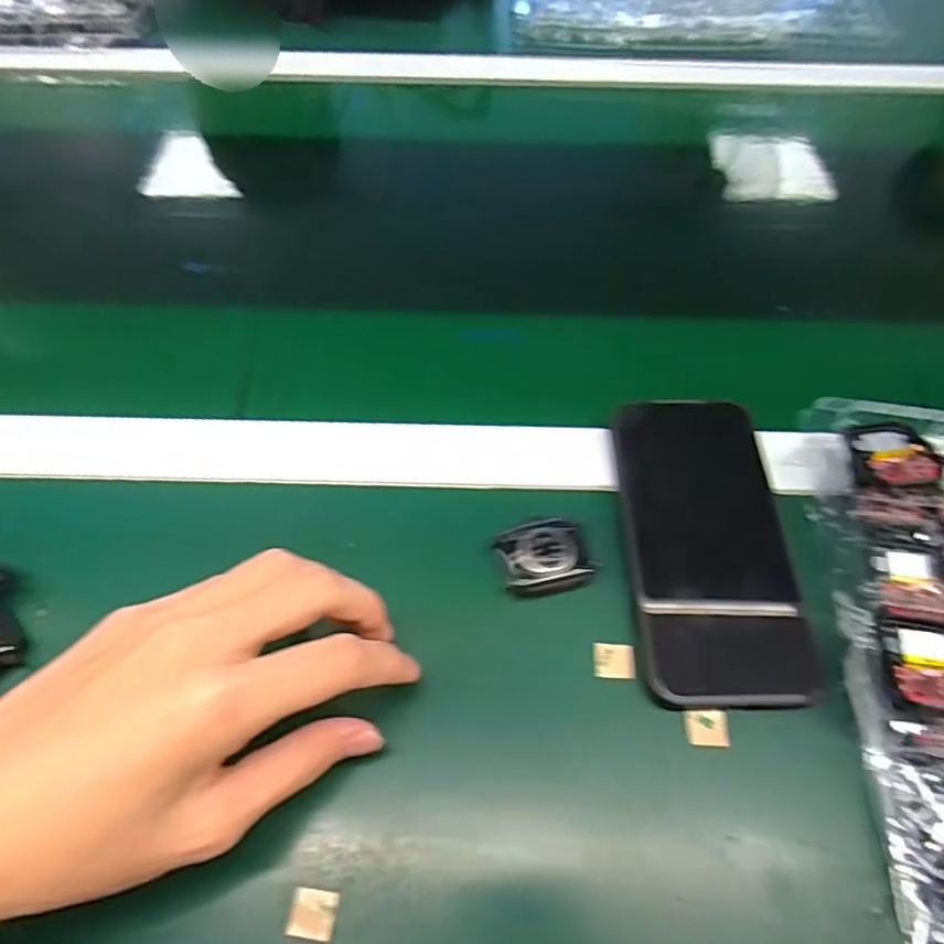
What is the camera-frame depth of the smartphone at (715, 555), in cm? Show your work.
Edge pixels: (691, 401), (734, 708)
Actual size parallel to the image plane ≈ 15.0 cm
Apparent size = √((734 - 691)² + (708 - 401)²) = 310 px
Focal length ≈ 650 px
Depth = focal length × actual size / apparent size = 650 × 15.0 / 310 = 31.5 cm
